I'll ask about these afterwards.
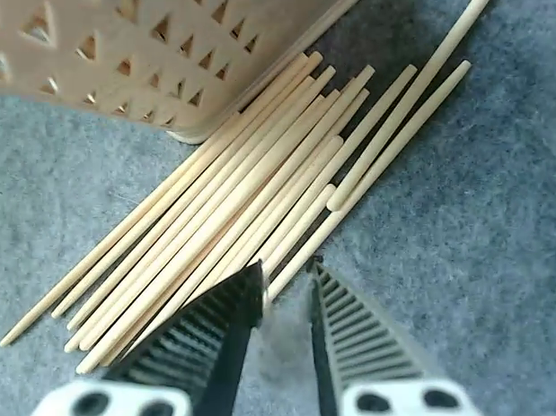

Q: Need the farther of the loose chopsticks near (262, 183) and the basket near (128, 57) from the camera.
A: the loose chopsticks
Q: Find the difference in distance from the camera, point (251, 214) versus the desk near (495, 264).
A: 2.7 cm
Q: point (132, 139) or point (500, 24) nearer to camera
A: point (500, 24)
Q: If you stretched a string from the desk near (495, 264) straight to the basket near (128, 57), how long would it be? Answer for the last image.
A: 15.3 cm
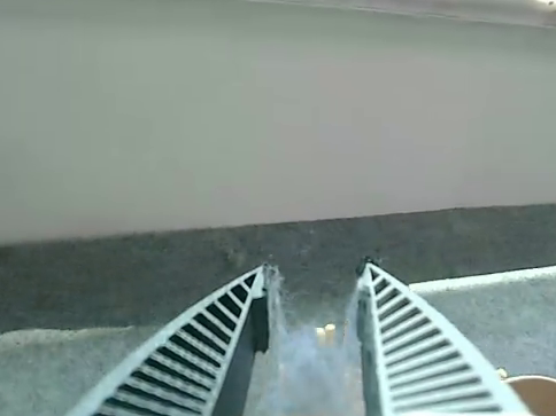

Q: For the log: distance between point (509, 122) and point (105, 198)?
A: 39.5 cm
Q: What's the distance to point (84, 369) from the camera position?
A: 39.6 cm
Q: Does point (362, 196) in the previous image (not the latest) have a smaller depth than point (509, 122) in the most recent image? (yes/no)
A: yes
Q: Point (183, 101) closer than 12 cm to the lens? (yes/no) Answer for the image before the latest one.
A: no
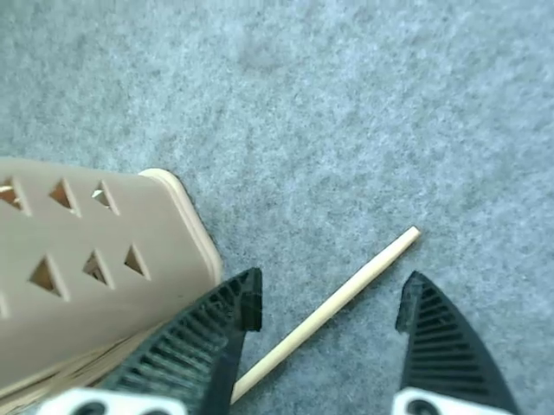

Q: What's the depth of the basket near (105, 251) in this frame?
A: 12.6 cm
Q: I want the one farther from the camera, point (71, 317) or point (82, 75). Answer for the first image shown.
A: point (71, 317)
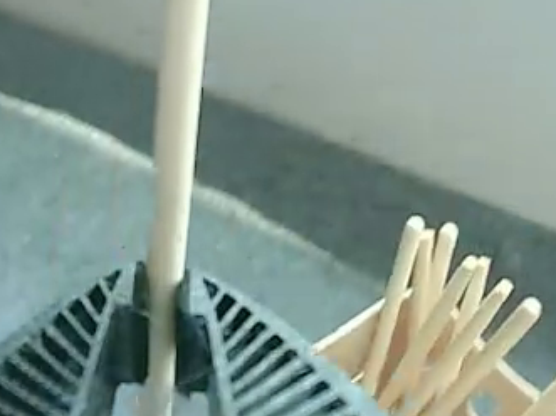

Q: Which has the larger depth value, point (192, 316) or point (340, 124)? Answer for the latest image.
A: point (340, 124)
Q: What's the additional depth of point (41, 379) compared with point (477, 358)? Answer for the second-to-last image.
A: 2.5 cm
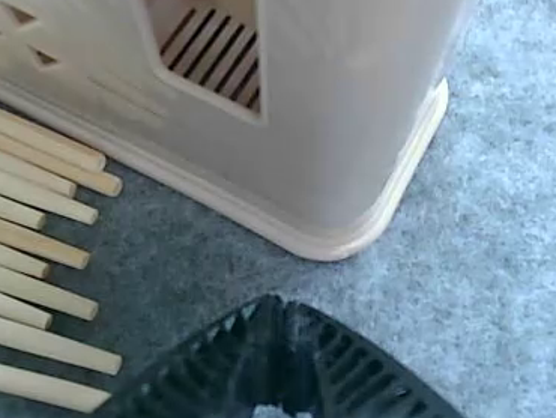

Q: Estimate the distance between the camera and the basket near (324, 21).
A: 8.8 cm
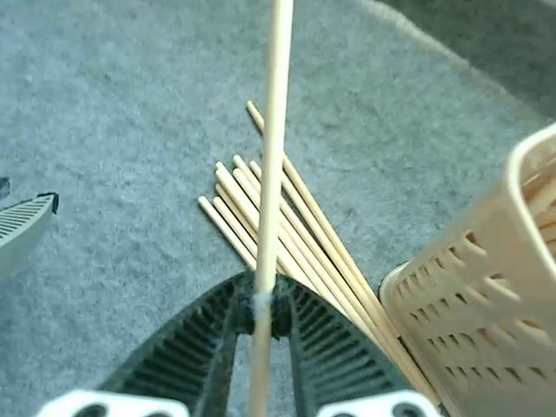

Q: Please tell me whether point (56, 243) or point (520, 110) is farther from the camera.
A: point (520, 110)
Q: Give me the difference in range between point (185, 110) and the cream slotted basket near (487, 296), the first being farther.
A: 16.2 cm
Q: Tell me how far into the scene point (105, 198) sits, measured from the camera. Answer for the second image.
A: 45.7 cm
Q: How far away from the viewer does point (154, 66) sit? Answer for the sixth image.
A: 31.2 cm
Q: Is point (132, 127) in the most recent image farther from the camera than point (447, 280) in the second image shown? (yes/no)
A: no
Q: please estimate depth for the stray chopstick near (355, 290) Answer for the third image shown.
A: 14.5 cm
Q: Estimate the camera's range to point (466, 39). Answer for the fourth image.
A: 46.7 cm
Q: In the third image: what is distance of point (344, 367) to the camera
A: 15.2 cm
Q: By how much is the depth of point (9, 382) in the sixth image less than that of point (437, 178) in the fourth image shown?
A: 32.0 cm
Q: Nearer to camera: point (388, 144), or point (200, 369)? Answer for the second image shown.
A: point (200, 369)
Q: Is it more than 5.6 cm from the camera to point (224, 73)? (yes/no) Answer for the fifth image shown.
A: yes
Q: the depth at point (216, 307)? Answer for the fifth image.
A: 16.8 cm
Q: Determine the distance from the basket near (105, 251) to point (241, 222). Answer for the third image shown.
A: 5.9 cm
